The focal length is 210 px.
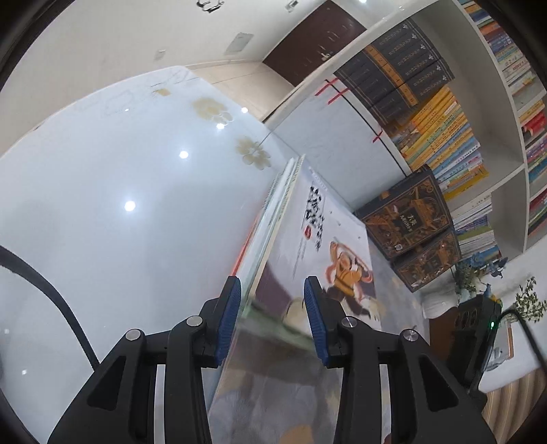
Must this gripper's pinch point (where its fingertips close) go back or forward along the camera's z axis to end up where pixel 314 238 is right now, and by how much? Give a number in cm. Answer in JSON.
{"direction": "forward", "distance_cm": 9.0}

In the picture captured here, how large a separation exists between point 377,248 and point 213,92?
57.6 centimetres

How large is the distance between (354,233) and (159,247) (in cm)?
26.0

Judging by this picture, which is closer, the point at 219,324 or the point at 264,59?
the point at 219,324

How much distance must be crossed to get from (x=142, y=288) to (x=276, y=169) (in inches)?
11.94

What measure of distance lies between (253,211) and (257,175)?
7.7 cm

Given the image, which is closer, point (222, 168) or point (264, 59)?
point (222, 168)

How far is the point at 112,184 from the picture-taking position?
178mm

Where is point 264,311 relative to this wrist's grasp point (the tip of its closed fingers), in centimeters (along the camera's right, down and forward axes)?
(-0.5, 2.5, 1.2)

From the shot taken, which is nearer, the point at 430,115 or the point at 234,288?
the point at 234,288

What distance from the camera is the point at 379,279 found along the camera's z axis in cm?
45.9

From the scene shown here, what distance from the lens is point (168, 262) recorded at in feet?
0.611

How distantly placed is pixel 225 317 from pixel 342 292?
6.43 inches

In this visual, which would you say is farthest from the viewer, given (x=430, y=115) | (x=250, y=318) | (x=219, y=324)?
(x=430, y=115)

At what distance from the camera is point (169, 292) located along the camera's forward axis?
174mm

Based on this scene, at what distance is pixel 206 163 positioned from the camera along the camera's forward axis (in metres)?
0.277

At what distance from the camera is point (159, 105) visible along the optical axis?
0.870 ft

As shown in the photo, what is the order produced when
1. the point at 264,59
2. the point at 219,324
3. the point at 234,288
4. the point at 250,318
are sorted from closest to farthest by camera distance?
1. the point at 219,324
2. the point at 234,288
3. the point at 250,318
4. the point at 264,59

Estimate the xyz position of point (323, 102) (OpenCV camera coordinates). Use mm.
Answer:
(106, -255, 362)

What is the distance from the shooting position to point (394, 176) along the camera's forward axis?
430mm

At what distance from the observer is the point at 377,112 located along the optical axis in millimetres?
355

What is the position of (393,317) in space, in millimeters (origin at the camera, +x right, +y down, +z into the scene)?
(306, 225, 429)

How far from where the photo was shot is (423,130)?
14.46 inches

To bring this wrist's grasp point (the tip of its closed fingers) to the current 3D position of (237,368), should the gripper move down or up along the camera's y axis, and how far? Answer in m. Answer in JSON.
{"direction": "down", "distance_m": 0.101}

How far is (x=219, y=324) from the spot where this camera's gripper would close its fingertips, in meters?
0.056

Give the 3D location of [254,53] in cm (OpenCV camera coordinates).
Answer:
(-27.8, -292.5, 262.8)
